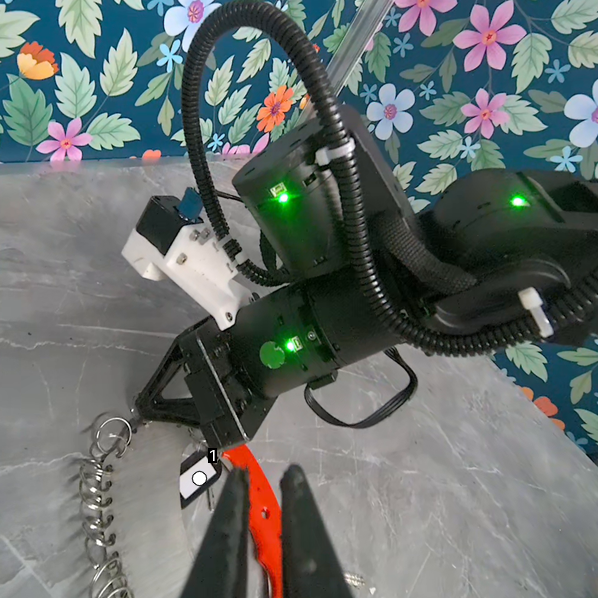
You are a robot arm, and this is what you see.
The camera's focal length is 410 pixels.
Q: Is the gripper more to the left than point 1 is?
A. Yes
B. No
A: B. No
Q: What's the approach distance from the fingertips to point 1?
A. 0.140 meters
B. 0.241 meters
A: A. 0.140 meters
